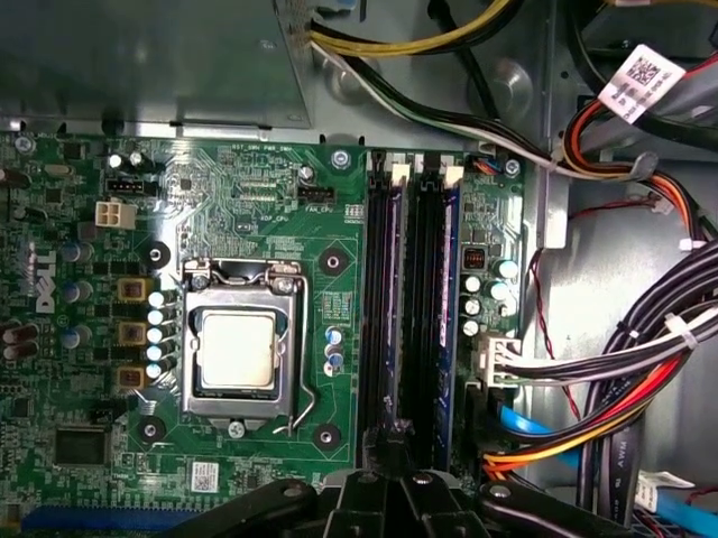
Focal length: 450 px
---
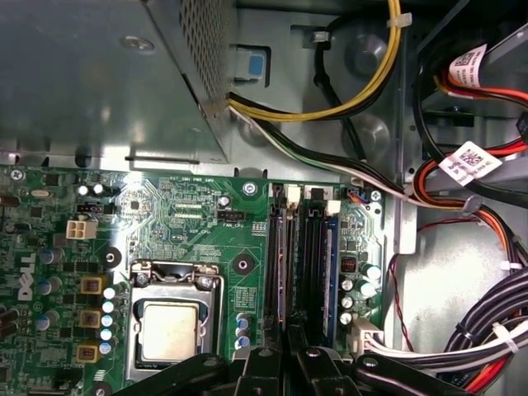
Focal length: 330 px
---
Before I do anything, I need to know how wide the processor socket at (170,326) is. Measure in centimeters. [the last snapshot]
Approximately 3.2 centimeters.

